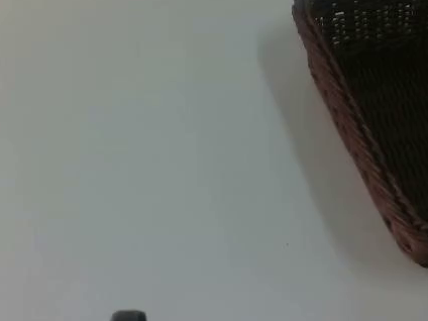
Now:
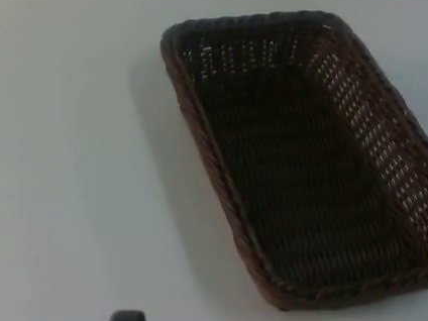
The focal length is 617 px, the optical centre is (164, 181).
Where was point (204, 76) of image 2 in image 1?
[336, 42]
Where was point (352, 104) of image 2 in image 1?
out of view
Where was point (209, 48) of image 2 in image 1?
[342, 13]
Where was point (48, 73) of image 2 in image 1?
[181, 46]
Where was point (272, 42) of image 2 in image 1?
[408, 6]
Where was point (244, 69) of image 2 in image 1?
[378, 34]
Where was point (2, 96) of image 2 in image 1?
[138, 68]
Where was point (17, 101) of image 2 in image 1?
[152, 72]
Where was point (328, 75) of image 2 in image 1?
out of view
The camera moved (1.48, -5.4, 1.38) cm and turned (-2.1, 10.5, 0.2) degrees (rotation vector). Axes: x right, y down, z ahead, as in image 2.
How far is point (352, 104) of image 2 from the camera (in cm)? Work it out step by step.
Match in image 1: out of view, so can't triangulate
Depth ≈ 57.9 cm
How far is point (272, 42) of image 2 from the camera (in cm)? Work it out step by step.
Match in image 1: (408, 6)
Lens distortion: small
With the camera's turn undone = (408, 6) rotated by (2.1, -10.5, -0.2) degrees = (286, -9)
Disparity in y = -9 - 42 = -51 px
Pixels from centre = -9 - 181 = -190 px
Depth = (focal length · move down - pixels from centre · move ahead) / disparity = (617 · (-5.4) - (-190) · 1.38) / (-51) = (-3331.8 - (-262.2)) / (-51) = -3069.6 / (-51) = 60.2 cm
